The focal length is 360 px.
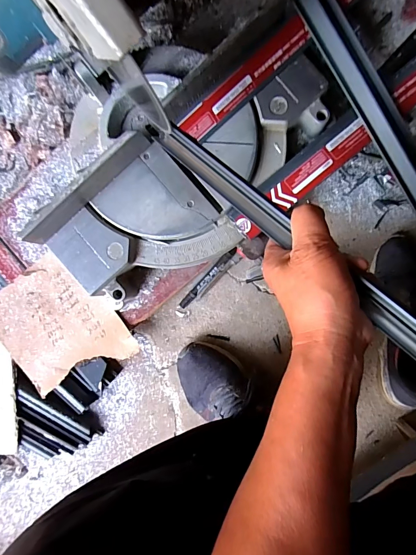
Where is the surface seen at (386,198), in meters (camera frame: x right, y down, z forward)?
(0.314, -0.138, 0.627)

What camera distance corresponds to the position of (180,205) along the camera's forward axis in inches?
21.05

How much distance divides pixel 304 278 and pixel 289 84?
14.70 inches

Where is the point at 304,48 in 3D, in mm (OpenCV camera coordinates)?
(137, -326, 506)

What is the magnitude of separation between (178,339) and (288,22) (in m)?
0.52

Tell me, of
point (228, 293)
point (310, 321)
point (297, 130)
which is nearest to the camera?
point (310, 321)

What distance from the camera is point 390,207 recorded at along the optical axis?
62.7 centimetres

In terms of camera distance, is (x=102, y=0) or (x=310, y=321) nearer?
(x=102, y=0)

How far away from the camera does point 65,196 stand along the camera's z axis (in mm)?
480

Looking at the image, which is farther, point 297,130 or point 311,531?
point 297,130

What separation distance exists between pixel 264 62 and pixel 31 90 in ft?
1.26

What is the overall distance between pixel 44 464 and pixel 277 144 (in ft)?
2.30

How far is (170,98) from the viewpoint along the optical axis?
46.6 cm

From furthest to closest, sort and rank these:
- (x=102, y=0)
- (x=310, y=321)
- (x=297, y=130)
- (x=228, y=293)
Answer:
(x=228, y=293)
(x=297, y=130)
(x=310, y=321)
(x=102, y=0)

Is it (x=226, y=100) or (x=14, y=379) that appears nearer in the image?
(x=226, y=100)

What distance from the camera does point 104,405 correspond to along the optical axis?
661 mm

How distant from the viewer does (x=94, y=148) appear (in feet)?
1.75

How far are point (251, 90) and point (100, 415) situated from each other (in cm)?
60.5

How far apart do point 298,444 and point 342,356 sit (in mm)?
70

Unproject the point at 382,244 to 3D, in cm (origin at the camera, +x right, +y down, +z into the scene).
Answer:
(30.5, -5.7, 62.2)

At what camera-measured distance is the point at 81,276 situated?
548mm

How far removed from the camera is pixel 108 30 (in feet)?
0.72

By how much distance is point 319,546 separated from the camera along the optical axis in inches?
9.10
